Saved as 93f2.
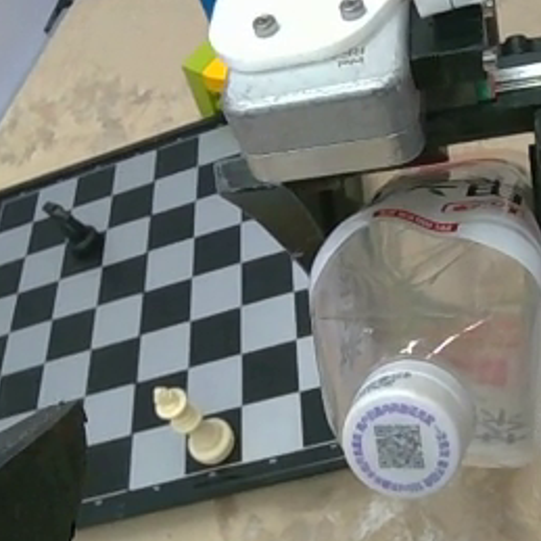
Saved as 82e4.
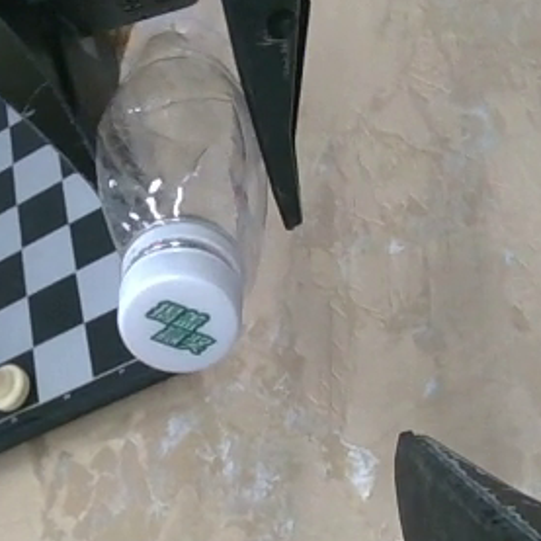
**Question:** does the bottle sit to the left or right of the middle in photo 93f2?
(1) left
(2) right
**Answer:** (2)

